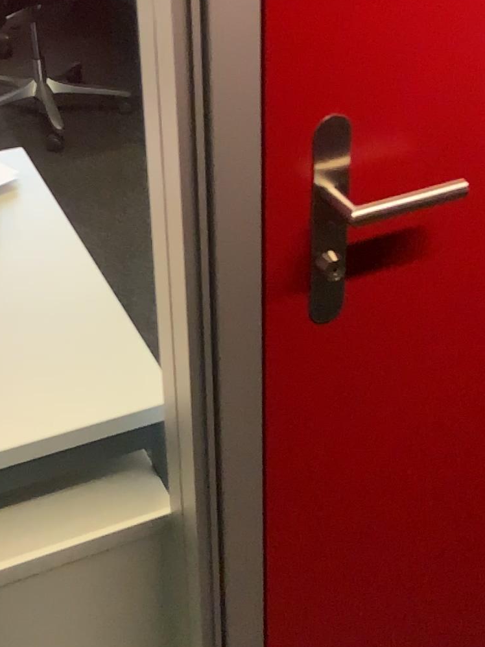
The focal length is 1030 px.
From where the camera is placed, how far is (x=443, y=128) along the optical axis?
3.36 feet

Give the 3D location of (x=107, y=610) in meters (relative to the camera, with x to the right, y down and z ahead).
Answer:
(-0.17, 0.36, 1.33)

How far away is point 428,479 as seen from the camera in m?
1.30

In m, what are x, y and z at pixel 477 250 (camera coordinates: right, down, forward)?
(0.26, -0.08, 1.13)

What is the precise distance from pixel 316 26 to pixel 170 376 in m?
0.39

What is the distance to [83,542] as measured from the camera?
1255 mm

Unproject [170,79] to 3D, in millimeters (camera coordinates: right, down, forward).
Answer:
(-62, -210, 873)

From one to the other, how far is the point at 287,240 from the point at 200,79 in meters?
0.21

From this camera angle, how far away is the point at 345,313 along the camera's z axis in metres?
1.10

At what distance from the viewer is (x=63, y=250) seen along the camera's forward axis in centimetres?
157

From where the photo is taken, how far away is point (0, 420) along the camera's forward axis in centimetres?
123

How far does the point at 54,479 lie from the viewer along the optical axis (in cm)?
129

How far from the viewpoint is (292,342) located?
1091 mm

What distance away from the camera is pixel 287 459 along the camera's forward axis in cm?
118
